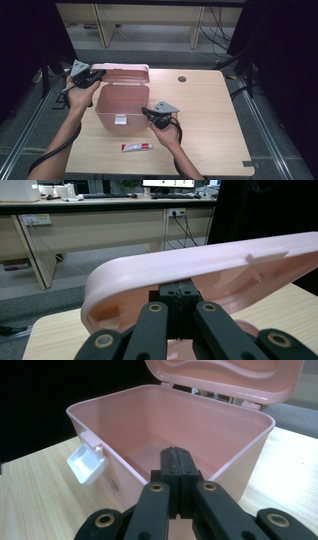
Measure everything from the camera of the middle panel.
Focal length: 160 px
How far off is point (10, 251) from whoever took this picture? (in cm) 126 centimeters.
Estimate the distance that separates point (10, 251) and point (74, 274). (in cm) Best guess: 56 centimeters.
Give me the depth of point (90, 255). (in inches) 84 inches from the camera.
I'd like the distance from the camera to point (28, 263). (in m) 1.79 meters from the camera.
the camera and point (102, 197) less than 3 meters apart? yep
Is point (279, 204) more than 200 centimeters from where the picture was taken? nope
